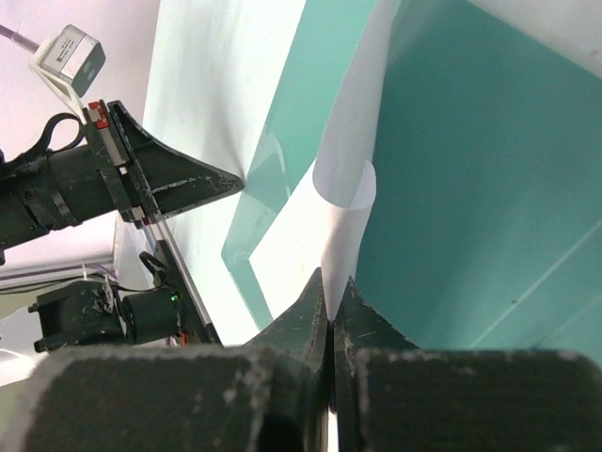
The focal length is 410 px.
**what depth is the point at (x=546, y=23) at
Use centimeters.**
It's roughly 15.9 centimeters from the lens.

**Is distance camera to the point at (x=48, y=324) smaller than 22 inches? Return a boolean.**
true

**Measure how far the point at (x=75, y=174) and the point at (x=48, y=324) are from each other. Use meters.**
0.204 meters

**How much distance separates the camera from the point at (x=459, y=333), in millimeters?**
210 millimeters from the camera.

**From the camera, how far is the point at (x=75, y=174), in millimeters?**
Somewhere near 323 millimeters.

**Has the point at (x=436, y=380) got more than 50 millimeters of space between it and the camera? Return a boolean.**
false

